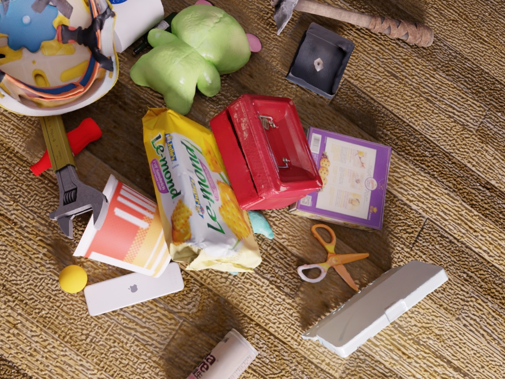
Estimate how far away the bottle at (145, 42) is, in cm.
80.1
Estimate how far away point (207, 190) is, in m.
0.65
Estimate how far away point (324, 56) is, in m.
0.82
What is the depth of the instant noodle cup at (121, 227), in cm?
69.3
